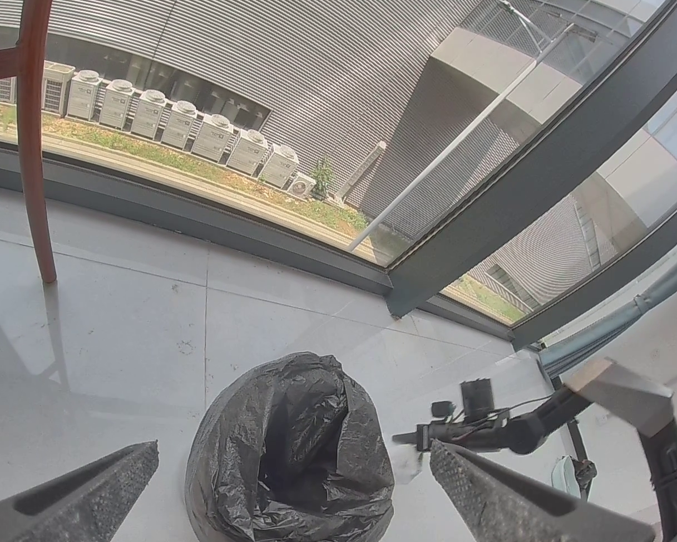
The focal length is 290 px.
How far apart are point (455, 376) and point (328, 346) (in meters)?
0.66

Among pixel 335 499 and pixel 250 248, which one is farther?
pixel 250 248

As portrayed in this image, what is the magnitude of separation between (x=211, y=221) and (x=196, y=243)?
0.06 m

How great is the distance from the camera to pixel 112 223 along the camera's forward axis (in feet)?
1.68

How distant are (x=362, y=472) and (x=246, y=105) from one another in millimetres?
675

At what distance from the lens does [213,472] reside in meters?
0.19

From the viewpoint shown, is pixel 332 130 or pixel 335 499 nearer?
pixel 335 499

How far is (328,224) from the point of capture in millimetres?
878

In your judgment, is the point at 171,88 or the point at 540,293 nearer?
the point at 171,88

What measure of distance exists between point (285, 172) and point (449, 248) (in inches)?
21.63

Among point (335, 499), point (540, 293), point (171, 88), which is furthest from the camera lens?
point (540, 293)

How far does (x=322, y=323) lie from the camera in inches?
30.13

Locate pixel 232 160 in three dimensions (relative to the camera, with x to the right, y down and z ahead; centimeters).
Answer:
(-24.2, -26.7, 64.2)

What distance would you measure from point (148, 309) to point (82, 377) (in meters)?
0.18

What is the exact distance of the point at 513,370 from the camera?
168.4 cm

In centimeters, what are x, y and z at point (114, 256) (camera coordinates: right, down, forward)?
(-44.4, -4.1, 47.4)

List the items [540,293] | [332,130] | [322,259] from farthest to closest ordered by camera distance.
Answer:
[540,293]
[322,259]
[332,130]

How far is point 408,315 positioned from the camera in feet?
3.66

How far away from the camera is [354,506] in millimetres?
254

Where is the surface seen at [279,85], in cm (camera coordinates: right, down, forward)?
(-10.7, -38.6, 54.3)

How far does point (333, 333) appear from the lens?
2.518 ft

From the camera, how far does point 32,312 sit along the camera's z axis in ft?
1.01

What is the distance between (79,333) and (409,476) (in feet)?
2.62
